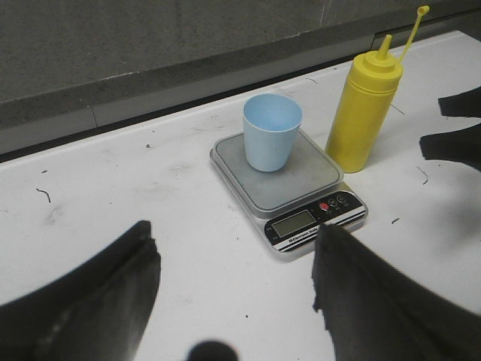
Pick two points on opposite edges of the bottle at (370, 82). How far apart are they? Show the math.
Actual size ≈ 6.1 cm
Endpoints: (348, 73), (394, 92)
Apparent size = √((394 − 348)² + (92 − 73)²) = 50 px
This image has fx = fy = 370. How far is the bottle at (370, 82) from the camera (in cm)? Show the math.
Depth = focal length × actual size / apparent size = 370 × 6.1 / 50 = 45.1 cm
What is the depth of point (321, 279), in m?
0.11
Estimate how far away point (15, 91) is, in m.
0.50
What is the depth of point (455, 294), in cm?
42.2
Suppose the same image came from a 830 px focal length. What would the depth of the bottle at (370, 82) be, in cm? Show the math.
Depth = focal length × actual size / apparent size = 830 × 6.1 / 50 = 101.3 cm
